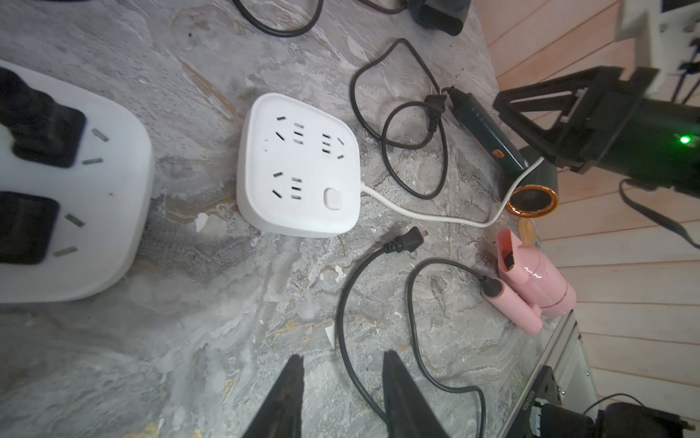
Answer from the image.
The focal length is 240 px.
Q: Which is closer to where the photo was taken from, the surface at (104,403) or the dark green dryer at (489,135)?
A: surface at (104,403)
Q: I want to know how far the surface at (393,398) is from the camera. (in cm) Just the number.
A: 7.6
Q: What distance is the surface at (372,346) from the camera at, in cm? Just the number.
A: 22.8
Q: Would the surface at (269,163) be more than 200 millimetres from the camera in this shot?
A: nope
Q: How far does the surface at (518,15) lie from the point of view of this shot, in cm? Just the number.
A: 51.4
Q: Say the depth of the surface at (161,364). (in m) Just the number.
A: 0.143
